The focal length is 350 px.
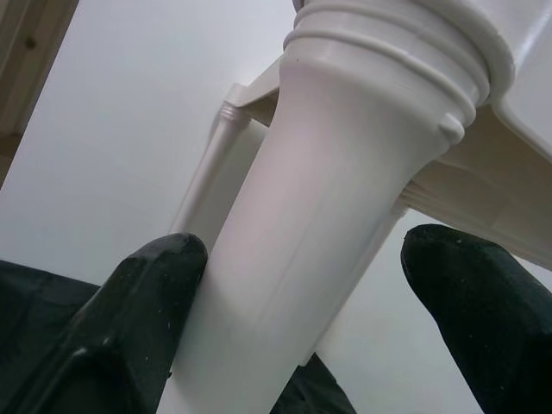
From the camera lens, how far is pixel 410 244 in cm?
8.7

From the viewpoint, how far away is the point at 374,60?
0.059m

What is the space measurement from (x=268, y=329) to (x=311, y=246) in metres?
0.023

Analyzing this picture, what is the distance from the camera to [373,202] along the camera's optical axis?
0.073 metres

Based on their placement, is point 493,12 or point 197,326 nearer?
point 493,12

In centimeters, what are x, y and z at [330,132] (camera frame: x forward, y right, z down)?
(6.5, 1.0, -1.4)

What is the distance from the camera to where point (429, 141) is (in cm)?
6.5

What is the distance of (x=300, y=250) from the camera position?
74 millimetres

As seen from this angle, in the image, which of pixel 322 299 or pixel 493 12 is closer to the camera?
pixel 493 12

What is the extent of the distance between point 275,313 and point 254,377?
0.061 feet

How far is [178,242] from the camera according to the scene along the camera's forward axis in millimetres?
81

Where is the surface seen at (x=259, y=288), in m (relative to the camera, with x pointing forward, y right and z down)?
(0.078, -0.005, 0.018)

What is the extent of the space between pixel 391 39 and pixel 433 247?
0.155 feet

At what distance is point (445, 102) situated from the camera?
6.1 centimetres

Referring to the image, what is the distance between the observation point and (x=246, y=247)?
7.8 cm

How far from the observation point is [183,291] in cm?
8.1

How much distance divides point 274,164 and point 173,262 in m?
0.030

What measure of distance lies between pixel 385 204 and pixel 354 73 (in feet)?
0.097

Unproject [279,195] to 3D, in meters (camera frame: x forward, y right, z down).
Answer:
(0.073, 0.000, -0.002)
